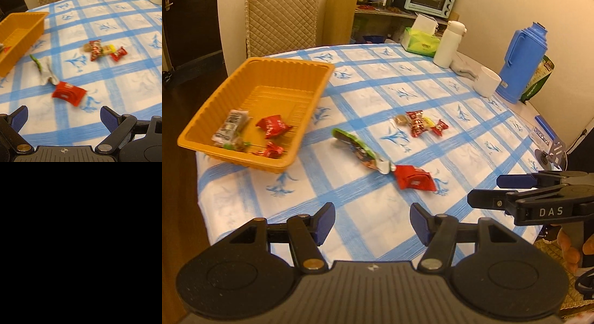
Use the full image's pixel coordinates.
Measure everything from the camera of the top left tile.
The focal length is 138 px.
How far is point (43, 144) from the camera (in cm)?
23.8
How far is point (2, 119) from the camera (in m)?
0.083
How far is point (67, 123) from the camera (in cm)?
25.4
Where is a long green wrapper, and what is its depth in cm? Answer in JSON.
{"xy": [44, 71], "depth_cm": 31.9}
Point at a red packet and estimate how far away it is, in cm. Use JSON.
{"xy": [69, 93], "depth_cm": 26.7}
